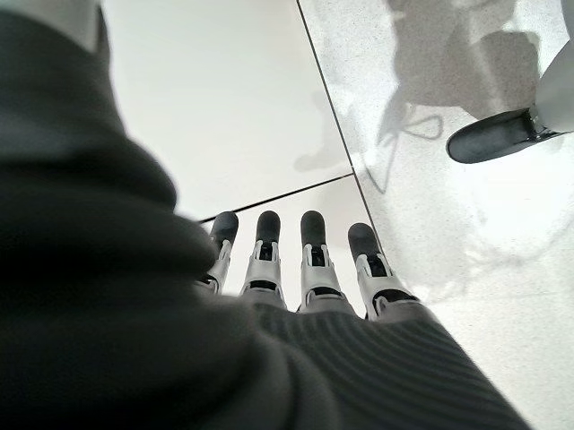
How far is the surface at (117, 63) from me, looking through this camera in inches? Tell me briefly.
The camera is 6 inches from the surface at (117, 63).

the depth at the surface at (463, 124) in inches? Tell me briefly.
Around 16 inches.

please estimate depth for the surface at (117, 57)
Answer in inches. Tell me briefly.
That's 6 inches.

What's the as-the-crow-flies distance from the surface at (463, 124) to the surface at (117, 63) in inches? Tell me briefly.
Around 18 inches.

